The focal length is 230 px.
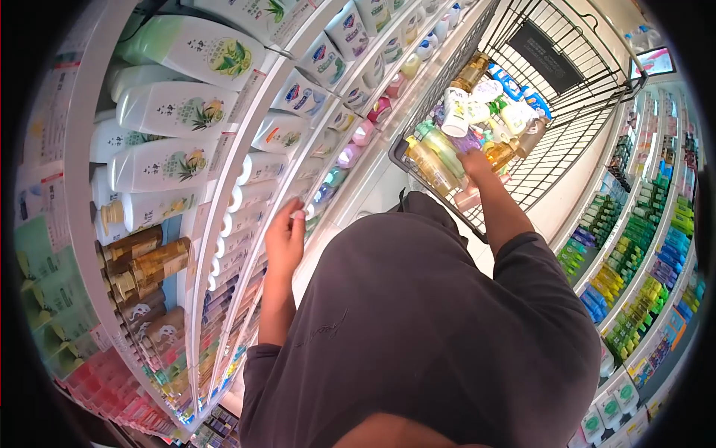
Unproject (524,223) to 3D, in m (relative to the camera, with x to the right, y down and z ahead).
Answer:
(0.256, 0.002, 0.303)

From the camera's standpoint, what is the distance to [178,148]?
24.1 cm

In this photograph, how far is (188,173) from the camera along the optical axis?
0.929ft

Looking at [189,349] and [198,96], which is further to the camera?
[189,349]

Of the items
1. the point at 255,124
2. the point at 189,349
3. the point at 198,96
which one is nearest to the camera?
the point at 198,96

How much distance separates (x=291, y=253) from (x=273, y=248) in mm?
35

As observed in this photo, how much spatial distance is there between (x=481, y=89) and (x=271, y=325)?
945 mm

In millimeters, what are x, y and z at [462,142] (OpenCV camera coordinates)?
(327, -268, 684)

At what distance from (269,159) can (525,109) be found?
938 millimetres

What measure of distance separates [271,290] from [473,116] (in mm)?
786

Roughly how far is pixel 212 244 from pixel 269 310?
204 mm

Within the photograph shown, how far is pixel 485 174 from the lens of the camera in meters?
0.44

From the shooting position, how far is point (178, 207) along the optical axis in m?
0.31

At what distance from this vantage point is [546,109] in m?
0.60

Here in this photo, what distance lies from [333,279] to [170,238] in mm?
419

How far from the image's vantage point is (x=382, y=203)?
144.2 cm

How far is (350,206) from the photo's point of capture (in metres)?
1.38

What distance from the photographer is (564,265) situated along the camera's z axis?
95.2 cm

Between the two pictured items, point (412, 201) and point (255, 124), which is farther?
point (412, 201)

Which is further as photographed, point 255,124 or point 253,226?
point 253,226

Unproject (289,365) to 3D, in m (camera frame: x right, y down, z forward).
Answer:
(-0.094, 0.178, 0.233)

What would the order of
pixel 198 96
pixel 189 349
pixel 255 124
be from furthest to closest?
pixel 189 349 → pixel 255 124 → pixel 198 96

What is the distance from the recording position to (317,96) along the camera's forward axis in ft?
1.68
